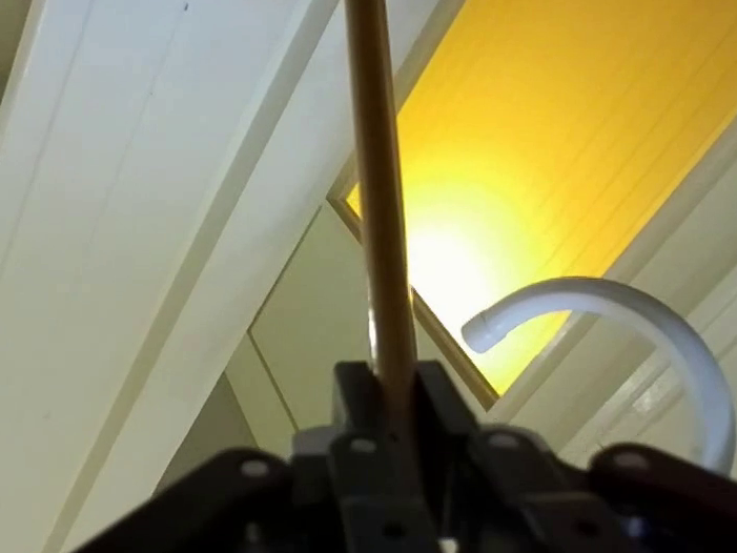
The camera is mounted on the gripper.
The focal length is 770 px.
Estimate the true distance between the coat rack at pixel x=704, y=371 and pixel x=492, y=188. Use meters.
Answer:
Straight line: 1.887 m.
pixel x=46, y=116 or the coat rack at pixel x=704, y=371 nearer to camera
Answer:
The coat rack at pixel x=704, y=371 is closer.
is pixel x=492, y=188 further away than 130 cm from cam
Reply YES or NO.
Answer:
YES
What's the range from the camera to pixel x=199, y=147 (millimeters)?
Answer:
Roughly 647 mm.
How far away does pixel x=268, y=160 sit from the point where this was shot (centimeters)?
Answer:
It's 66.4 cm away.
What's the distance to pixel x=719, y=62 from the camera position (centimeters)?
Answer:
About 183.8 cm.
